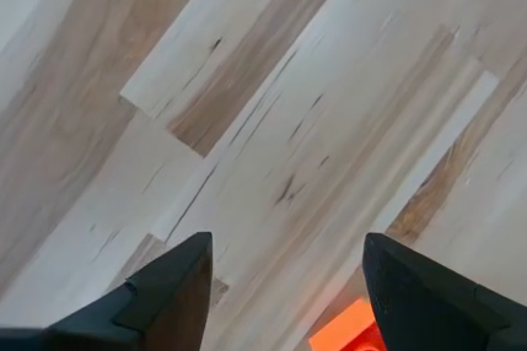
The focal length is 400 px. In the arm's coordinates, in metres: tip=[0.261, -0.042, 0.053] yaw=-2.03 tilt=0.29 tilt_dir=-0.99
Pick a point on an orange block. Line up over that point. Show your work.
Orange block: pixel (349, 350)
Where the gripper would land: (257, 211)
Offset right in the picture ≈ 0.038 m
Offset up in the picture ≈ -0.059 m
Picture right, in the arm's axes = (cos(yaw), sin(yaw)) = (cos(-2.03), sin(-2.03)) = (-0.443, -0.896)
Picture up, in the arm's axes = (-sin(yaw), cos(yaw)) = (0.896, -0.443)
Move = offset right * picture right + offset up * picture up = 0.038 * (-0.443, -0.896) + (-0.059) * (0.896, -0.443) = (-0.070, -0.008) m
Goal = tip + move = (0.261, -0.042) + (-0.070, -0.008) = (0.191, -0.050) m
Length of the move = sqrt((-0.070)^2 + (-0.008)^2) = 0.070 m
Lined up before the move (within 0.02 m)? 0.070 >= 0.02, so no
